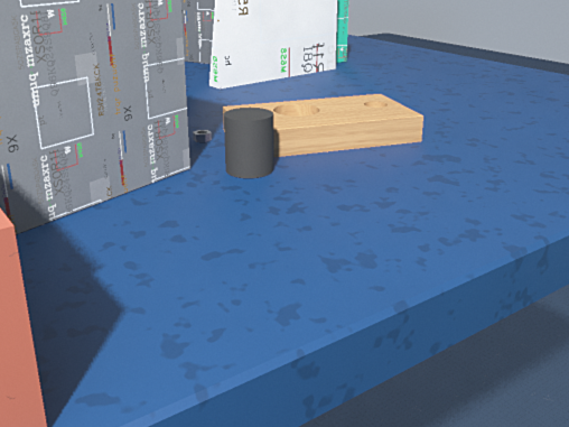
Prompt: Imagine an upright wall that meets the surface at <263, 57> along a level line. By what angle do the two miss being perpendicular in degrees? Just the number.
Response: 90

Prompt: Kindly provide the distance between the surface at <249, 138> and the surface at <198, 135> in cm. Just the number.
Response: 7

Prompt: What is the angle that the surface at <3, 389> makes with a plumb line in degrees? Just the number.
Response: 0

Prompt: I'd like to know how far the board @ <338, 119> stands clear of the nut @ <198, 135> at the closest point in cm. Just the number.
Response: 1

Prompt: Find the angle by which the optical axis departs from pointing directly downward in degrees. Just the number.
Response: 65

